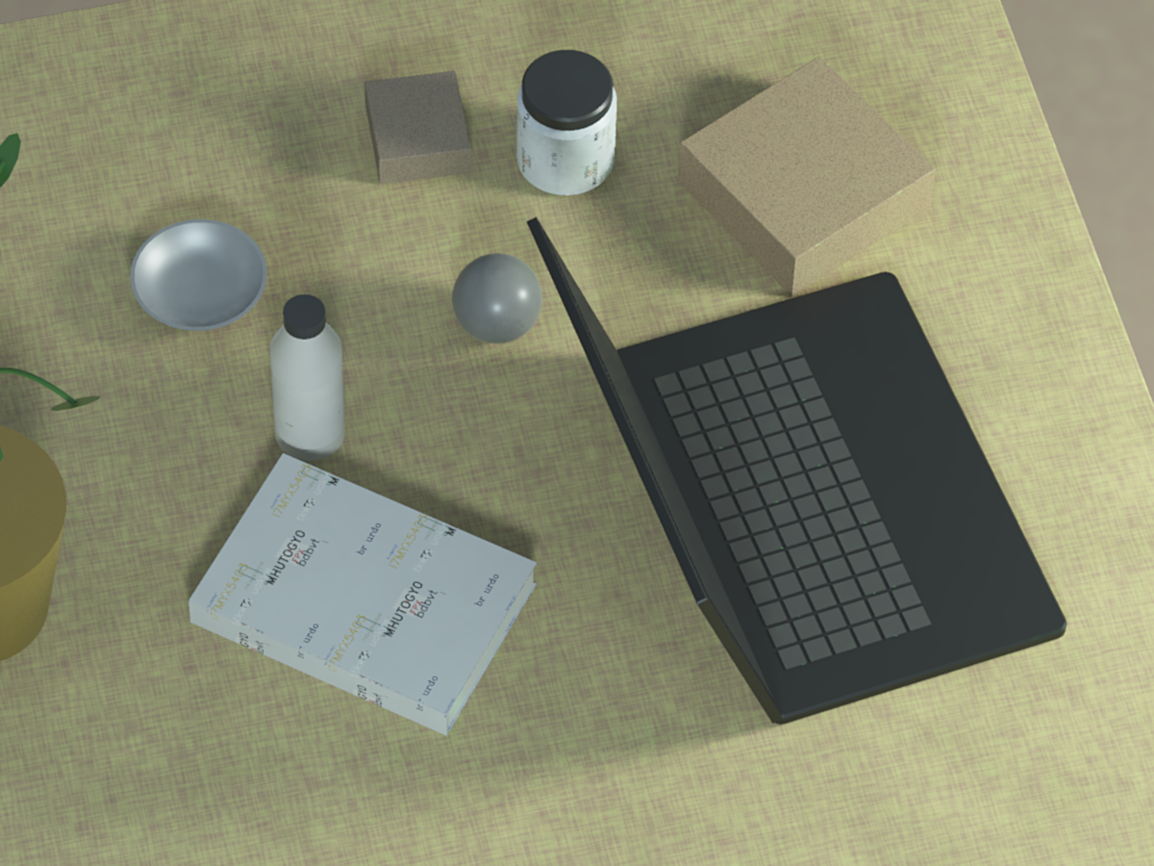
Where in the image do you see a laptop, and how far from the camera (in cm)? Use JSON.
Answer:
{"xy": [821, 493], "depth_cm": 345.8}

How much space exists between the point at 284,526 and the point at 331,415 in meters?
0.091

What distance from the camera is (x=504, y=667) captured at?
3387mm

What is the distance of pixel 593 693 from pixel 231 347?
1.301ft

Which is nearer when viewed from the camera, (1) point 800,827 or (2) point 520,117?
(1) point 800,827

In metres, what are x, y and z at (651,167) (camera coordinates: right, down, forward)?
(0.057, -0.201, 3.634)

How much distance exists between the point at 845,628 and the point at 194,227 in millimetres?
585

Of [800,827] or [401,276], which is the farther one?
[401,276]

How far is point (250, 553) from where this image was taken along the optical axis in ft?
11.158

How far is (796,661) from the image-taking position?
3379 mm

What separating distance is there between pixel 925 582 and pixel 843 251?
291mm

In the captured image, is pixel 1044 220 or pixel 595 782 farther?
pixel 1044 220

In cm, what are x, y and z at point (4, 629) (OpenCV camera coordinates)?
(-39.9, 13.7, 333.4)

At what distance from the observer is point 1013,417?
3514mm

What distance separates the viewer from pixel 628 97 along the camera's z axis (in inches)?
144.54

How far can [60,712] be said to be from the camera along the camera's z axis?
132.26 inches

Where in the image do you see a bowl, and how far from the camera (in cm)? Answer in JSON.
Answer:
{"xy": [198, 274], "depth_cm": 356.6}

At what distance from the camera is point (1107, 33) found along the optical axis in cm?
482.3

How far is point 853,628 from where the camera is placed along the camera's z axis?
339.5 cm
